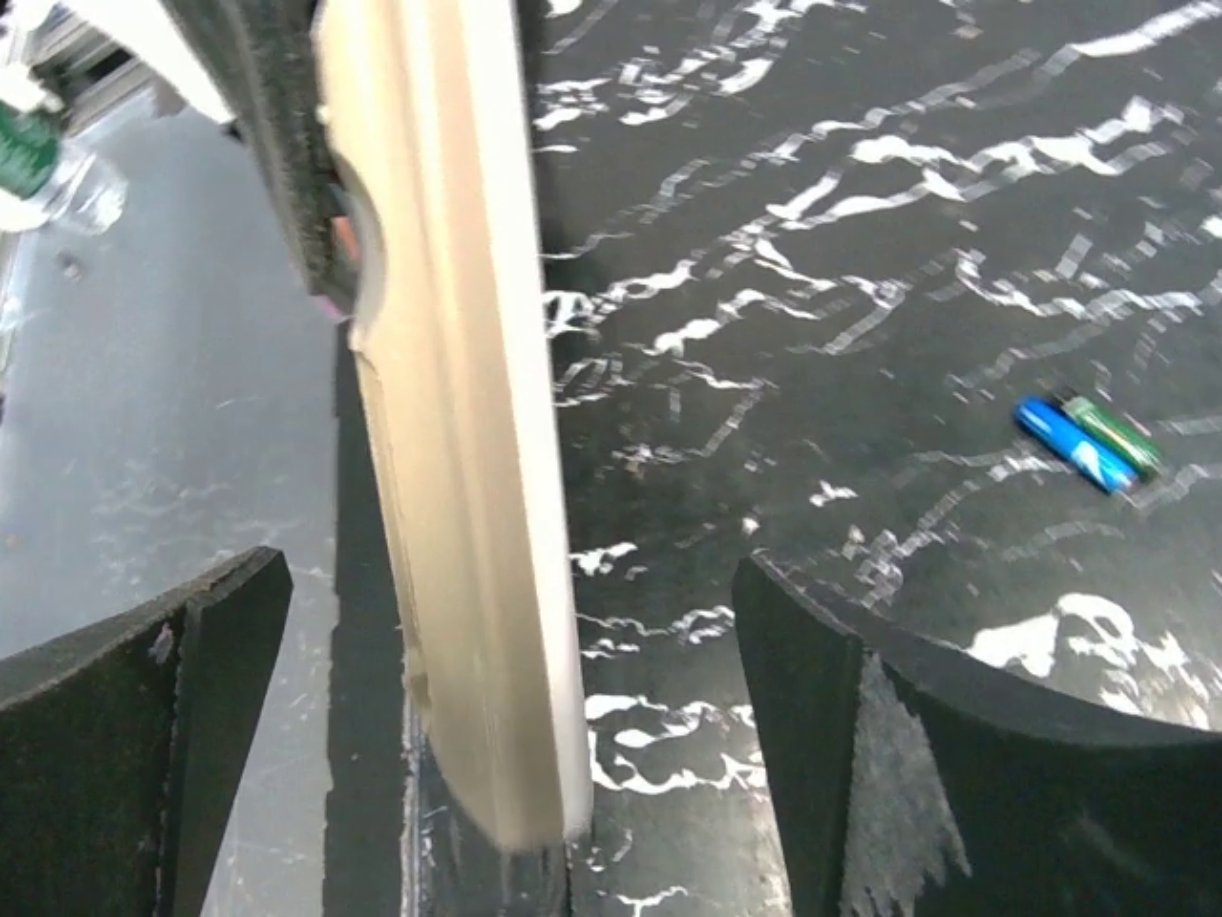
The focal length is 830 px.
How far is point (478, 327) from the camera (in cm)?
10.2
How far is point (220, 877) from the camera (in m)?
0.422
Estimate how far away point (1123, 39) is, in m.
0.330
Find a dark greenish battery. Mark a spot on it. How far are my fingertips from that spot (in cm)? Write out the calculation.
Where the fingertips would meet: at (505, 565), depth: about 14.9 cm
Dark greenish battery: at (1102, 425), depth: about 28.4 cm
Forward = object depth - fingertip depth = 28.4 - 14.9 = 13.5 cm
Right of the fingertips: about 19.9 cm
Down from the fingertips: about -3.2 cm
Distance = sqrt(forward^2 + right^2 + down^2) = sqrt(13.5^2 + 19.9^2 + (-3.2)^2) = 24.3 cm
